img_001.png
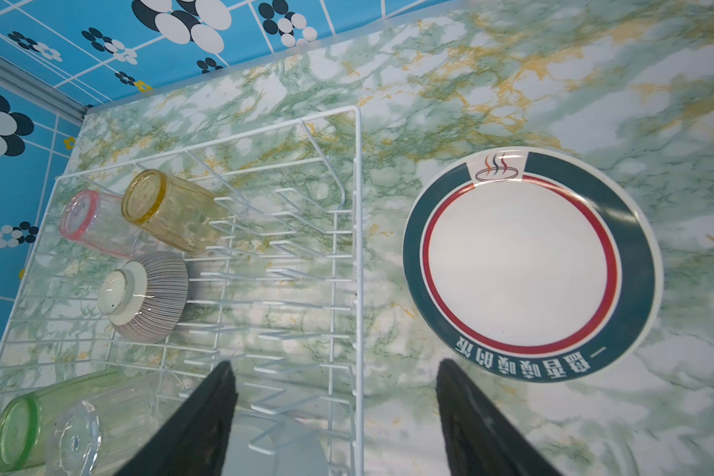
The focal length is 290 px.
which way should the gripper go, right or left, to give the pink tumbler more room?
right
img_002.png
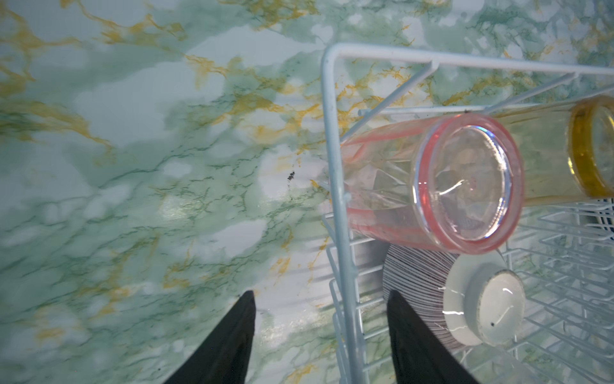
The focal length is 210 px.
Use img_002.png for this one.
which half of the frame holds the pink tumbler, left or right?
right
